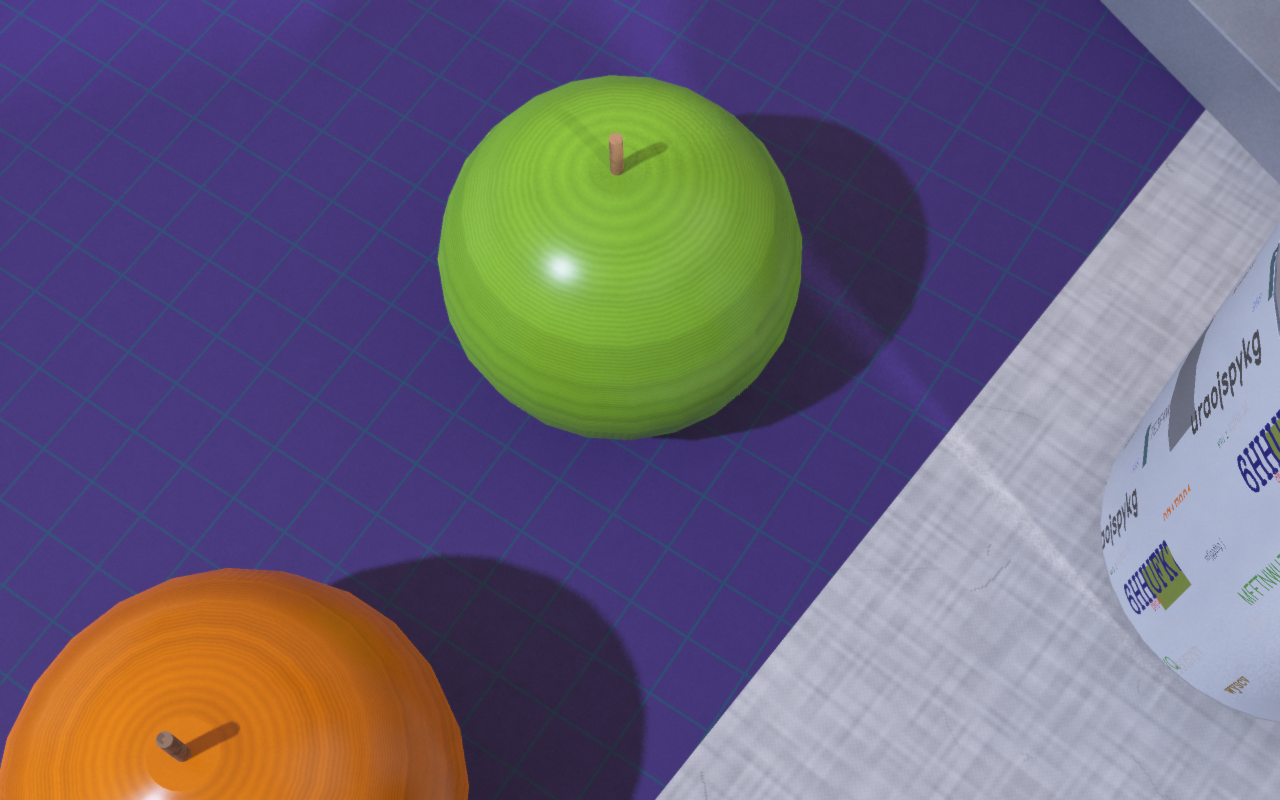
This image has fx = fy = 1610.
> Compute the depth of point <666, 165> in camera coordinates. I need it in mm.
About 293mm.
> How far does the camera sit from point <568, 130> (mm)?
About 297mm.
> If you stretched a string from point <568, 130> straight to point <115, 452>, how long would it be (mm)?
About 124mm.
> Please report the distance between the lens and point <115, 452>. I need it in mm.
About 342mm.
